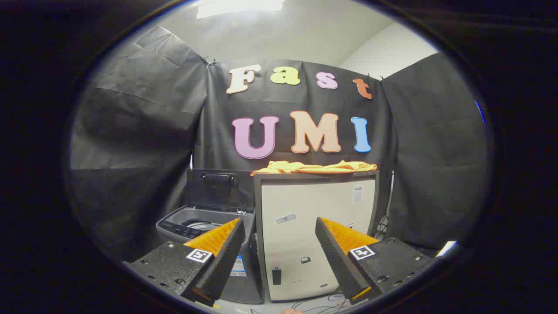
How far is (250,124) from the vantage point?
87.6 centimetres

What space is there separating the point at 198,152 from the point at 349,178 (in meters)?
0.845

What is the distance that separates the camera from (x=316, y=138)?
2.880 feet

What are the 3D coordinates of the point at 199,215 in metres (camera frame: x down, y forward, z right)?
(0.292, 0.563, -0.405)

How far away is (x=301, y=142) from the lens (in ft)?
2.860

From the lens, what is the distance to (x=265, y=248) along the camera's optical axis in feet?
1.120

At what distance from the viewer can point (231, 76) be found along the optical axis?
86.8cm

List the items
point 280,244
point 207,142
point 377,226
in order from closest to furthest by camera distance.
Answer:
point 280,244 < point 207,142 < point 377,226

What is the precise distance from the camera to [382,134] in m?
0.940

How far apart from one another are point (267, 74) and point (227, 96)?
0.363m

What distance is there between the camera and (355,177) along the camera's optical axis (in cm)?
37.2

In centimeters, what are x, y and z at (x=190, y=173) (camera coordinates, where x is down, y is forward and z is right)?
(6.3, 60.3, -45.9)

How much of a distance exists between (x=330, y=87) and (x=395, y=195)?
119.8 cm

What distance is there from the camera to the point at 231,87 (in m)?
0.867

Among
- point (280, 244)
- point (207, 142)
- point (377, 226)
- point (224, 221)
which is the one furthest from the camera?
point (377, 226)

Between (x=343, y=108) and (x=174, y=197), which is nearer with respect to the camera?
(x=174, y=197)

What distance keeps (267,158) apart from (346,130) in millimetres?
589

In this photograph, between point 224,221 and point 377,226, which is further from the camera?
point 377,226

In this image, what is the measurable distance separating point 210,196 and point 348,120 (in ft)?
3.357

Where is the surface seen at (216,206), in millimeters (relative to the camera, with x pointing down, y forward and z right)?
(243, 602, -317)

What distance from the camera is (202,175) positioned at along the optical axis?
610 mm

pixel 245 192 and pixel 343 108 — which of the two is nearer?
pixel 245 192

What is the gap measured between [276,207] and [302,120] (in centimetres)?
70.4
